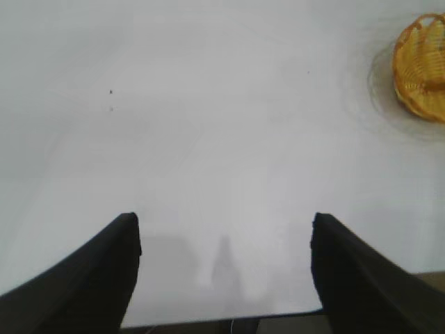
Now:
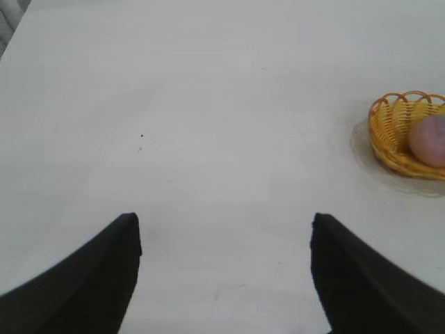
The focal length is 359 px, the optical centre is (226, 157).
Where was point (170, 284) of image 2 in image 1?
[164, 269]
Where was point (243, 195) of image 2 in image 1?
[239, 160]
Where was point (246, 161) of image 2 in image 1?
[242, 116]
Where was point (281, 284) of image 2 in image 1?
[283, 261]
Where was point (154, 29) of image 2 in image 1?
out of view
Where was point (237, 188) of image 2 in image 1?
[232, 152]
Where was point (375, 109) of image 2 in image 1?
[403, 39]
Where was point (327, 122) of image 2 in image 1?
[341, 53]
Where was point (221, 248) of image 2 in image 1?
[217, 226]
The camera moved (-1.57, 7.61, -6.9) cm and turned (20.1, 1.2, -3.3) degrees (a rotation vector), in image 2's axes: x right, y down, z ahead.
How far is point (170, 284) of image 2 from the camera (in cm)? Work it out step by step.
Match in image 1: (164, 269)
Lens distortion: small
Without the rotation = (164, 269) rotated by (-20.1, -1.2, 3.3) degrees = (131, 427)
Shift in y = 427 - 284 = 143 px
Pixels from centre = 427 - 157 = 270 px
Depth = (focal length * move down - pixels from centre * move ahead) / shift = (359 * 7.61 - 270 * (-6.9)) / 143 = (2731.99 - (-1863)) / 143 = 4594.99 / 143 = 32.1 cm
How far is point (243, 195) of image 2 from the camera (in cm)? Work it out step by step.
Match in image 1: (239, 160)
Lens distortion: small
Without the rotation = (239, 160) rotated by (-20.1, -1.2, 3.3) degrees = (228, 292)
Shift in y = 292 - 195 = 97 px
Pixels from centre = 292 - 157 = 135 px
Depth = (focal length * move down - pixels from centre * move ahead) / shift = (359 * 7.61 - 135 * (-6.9)) / 97 = (2731.99 - (-931.5)) / 97 = 3663.49 / 97 = 37.8 cm
